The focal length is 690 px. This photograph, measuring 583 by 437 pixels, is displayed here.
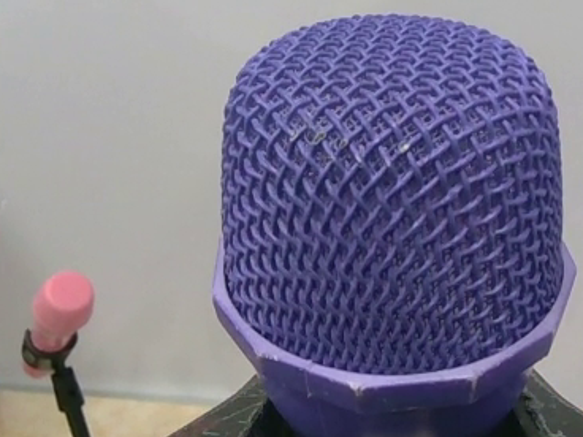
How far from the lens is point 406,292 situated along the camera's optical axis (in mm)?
76

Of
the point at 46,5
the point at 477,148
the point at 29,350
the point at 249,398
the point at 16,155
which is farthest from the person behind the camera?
the point at 16,155

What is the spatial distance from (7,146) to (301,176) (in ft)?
2.819

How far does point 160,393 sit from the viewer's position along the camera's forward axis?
947 mm

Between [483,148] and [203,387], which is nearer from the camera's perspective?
[483,148]

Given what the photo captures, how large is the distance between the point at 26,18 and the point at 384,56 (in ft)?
2.614

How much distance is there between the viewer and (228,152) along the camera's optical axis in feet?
0.288

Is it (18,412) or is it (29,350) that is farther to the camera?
(18,412)

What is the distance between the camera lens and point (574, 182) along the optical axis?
0.683m

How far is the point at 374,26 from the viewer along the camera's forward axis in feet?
0.288

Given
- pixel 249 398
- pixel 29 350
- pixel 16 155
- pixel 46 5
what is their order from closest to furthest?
pixel 249 398 → pixel 29 350 → pixel 46 5 → pixel 16 155

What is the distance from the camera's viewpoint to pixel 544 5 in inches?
24.85

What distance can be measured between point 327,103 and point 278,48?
14mm

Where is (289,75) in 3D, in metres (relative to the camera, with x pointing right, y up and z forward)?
(0.000, 0.017, 0.082)

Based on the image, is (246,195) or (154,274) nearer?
(246,195)

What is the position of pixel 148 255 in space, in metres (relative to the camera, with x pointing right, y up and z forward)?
(-0.168, -0.046, 0.874)

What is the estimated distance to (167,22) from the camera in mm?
753

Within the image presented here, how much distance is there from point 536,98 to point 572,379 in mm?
781

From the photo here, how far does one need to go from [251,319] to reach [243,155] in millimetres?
20

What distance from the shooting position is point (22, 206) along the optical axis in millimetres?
898

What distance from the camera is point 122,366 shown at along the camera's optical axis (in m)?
0.954

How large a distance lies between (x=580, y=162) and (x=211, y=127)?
399mm

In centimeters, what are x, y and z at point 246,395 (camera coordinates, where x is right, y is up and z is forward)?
(-0.7, -2.8, 11.1)
